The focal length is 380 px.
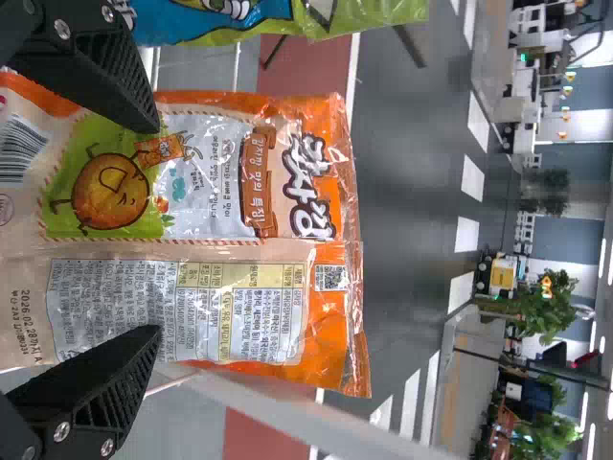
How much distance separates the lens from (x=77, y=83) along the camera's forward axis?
118mm

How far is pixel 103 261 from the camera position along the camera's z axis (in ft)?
0.534

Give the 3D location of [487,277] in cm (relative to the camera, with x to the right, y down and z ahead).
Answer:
(315.6, 89.1, 673.3)

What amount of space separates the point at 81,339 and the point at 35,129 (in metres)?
0.098

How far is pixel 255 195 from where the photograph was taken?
0.175m

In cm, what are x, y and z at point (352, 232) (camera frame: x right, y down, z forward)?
(2.2, 0.2, 19.6)

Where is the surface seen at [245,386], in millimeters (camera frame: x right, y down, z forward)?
(-34, 84, 198)

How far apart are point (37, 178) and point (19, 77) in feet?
0.172

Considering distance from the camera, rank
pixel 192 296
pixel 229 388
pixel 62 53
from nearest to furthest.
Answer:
pixel 62 53 → pixel 192 296 → pixel 229 388

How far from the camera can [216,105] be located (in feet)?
0.605

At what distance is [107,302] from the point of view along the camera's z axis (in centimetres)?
16.0

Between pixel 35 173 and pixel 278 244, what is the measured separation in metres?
0.113

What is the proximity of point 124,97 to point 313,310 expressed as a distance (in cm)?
11.7

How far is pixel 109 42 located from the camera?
11.8 cm

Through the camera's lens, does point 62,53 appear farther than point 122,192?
No

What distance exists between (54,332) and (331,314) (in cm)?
12.1

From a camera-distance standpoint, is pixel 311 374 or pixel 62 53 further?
pixel 311 374

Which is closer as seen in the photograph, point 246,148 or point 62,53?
point 62,53

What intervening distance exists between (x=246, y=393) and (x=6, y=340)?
0.362 feet

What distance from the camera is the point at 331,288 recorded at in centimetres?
17.9

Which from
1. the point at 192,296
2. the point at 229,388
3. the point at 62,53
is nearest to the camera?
the point at 62,53

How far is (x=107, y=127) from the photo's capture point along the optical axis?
0.561 ft

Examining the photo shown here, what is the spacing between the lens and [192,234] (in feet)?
0.549
